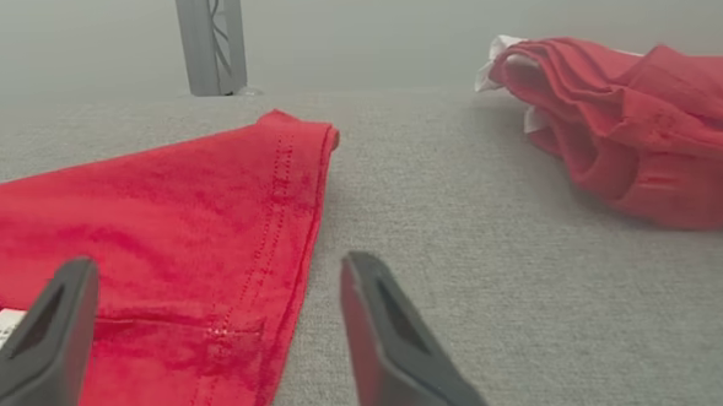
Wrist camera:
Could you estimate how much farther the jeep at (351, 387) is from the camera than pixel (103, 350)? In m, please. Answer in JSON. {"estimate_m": null}
When you look at this picture and think about how far things are from the camera, which would you say is nearer, the hem at (271, 281) or pixel (435, 369)? Answer in JSON. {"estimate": "pixel (435, 369)"}
